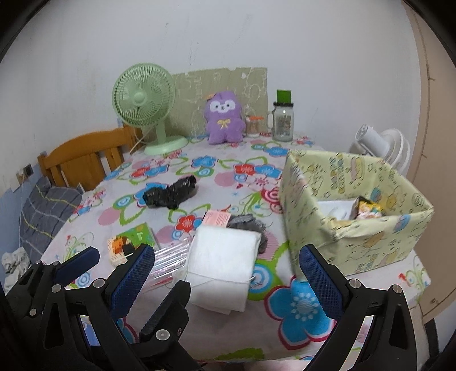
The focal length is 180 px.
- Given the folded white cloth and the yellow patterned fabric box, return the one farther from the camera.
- the folded white cloth
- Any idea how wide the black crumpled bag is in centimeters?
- 4.7 centimetres
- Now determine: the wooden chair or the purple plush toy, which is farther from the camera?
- the wooden chair
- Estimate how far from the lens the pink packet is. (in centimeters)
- 26.8 centimetres
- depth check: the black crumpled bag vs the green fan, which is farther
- the green fan
